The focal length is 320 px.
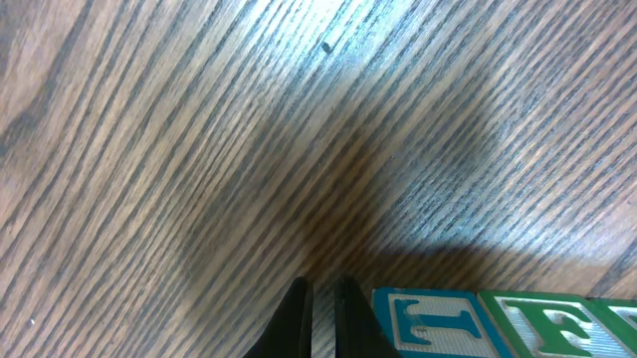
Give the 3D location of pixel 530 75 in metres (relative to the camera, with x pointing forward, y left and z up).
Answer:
(0.080, -0.052, 0.026)

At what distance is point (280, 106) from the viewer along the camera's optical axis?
8.9 cm

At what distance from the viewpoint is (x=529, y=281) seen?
0.303 ft

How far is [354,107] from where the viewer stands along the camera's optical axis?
8.7 centimetres

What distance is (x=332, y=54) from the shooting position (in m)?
0.084

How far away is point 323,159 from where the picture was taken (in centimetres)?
9.1

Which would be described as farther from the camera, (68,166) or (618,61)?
(68,166)

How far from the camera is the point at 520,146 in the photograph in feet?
0.276

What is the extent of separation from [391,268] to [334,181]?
0.103ft

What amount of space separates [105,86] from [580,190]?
0.135 metres

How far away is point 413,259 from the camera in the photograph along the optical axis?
3.73 inches

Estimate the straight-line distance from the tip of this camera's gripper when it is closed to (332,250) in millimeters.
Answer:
14

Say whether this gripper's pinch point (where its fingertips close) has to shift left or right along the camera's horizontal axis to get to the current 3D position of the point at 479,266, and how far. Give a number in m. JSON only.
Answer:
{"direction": "right", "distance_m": 0.047}

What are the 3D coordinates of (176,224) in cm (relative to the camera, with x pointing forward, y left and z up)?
(10.1, 4.5, -1.4)

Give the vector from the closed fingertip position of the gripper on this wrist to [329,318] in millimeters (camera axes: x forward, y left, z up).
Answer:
(7, -4, -10)

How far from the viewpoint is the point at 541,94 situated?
8.1 cm

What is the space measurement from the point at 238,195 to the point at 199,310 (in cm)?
4.4

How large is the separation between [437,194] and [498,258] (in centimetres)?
2.6

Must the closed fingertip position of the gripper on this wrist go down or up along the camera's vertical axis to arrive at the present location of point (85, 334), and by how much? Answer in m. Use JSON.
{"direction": "down", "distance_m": 0.022}

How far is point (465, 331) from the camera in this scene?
0.249 ft

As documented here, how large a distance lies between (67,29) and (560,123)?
136 mm

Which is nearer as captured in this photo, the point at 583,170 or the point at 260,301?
the point at 583,170

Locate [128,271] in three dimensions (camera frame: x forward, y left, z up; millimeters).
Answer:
(107, 64, -31)

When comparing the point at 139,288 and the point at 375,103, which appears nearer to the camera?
the point at 375,103

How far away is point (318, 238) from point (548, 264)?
66mm
